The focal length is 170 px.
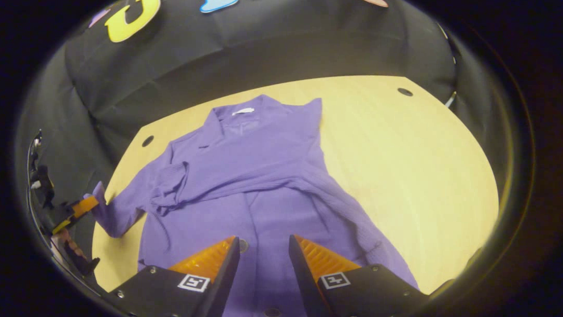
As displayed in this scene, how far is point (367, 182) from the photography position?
222 millimetres

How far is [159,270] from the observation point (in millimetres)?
53

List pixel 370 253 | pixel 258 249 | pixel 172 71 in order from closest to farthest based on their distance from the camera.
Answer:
pixel 370 253 → pixel 258 249 → pixel 172 71

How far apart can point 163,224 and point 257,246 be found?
17.5 centimetres

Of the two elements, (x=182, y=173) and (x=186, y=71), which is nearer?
(x=182, y=173)

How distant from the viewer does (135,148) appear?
0.438 m

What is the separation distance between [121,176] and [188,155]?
315 mm

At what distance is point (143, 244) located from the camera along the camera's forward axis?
0.176m

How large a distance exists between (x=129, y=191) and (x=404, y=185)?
57.3cm

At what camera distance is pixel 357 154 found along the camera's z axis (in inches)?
10.32

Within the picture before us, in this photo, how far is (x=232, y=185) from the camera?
234 mm

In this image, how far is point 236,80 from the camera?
0.482m

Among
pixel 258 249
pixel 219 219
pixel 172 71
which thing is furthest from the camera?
pixel 172 71

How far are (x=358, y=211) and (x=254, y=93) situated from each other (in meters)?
0.480

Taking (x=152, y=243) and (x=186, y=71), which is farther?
(x=186, y=71)

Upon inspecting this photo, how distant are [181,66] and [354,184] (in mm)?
604

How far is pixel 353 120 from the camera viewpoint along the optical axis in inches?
12.81

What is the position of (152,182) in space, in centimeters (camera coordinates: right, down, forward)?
(-27.8, 5.8, 27.7)

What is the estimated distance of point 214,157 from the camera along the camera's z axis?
0.289 m

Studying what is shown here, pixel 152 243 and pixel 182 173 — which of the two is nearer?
pixel 152 243

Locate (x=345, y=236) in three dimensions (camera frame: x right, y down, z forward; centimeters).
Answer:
(7.9, 10.2, 16.7)

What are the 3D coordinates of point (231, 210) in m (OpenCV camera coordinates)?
(-0.067, 0.081, 0.209)
